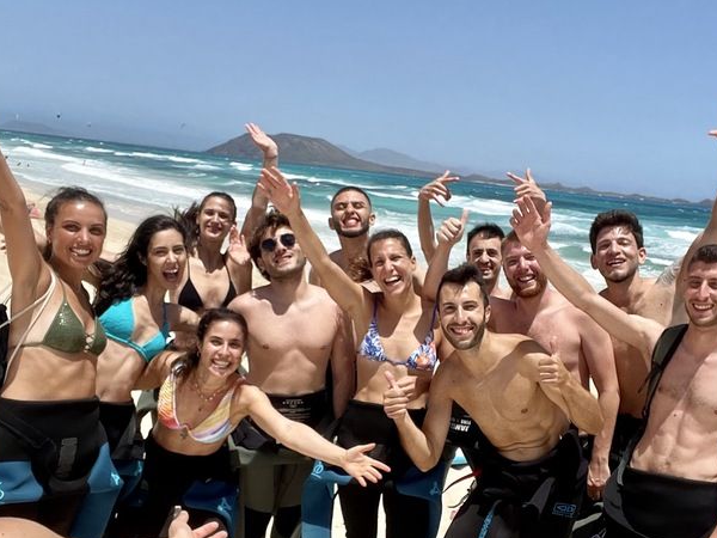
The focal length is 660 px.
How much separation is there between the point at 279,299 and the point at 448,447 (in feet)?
4.72

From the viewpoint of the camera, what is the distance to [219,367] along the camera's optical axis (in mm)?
3558

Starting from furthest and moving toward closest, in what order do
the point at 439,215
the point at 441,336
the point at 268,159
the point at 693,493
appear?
the point at 439,215
the point at 268,159
the point at 441,336
the point at 693,493

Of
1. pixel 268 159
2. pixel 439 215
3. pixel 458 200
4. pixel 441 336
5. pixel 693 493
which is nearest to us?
pixel 693 493

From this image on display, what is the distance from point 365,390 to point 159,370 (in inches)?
47.3

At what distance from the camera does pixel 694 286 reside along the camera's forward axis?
3102mm

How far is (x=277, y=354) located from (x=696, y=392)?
2.37 metres

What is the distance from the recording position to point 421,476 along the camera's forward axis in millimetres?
3703

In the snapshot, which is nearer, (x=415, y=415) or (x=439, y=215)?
(x=415, y=415)

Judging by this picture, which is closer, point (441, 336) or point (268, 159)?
point (441, 336)

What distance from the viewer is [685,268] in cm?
349

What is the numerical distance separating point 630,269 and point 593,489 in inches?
57.1

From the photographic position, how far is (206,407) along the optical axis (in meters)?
3.65

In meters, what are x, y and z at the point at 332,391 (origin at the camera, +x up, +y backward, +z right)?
(-0.78, -4.17, -0.16)

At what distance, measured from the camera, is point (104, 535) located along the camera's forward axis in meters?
3.88

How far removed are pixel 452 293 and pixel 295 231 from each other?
3.89 ft

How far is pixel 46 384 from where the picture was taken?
3.34m

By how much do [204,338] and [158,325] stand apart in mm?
798

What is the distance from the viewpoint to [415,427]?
3.41 metres

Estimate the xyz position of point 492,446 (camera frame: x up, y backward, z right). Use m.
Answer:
(-0.97, -3.50, 0.74)

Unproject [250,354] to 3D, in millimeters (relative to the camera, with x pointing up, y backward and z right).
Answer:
(-535, -4111, -661)

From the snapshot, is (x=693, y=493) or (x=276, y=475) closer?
(x=693, y=493)

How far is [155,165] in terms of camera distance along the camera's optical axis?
58545mm
